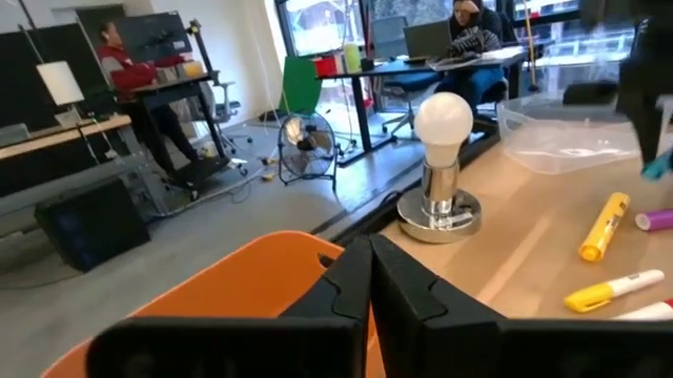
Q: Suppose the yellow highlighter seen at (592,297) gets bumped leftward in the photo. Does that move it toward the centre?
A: yes
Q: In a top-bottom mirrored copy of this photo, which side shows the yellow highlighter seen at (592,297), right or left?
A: right
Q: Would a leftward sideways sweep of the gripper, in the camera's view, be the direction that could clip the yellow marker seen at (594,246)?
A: no
